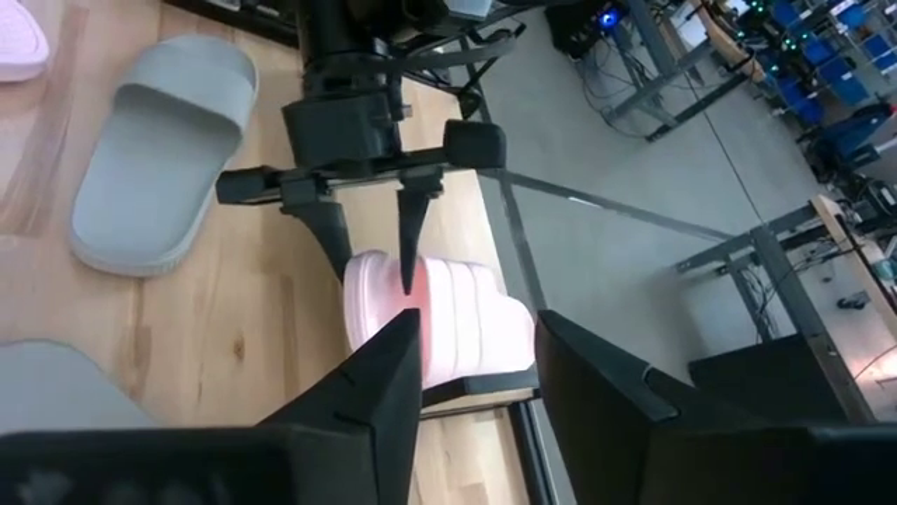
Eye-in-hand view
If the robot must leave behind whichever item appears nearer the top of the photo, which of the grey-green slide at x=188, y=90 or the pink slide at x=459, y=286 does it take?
the pink slide
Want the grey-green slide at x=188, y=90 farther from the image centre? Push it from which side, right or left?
right
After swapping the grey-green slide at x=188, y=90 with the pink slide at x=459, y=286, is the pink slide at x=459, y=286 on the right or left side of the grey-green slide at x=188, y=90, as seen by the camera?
left
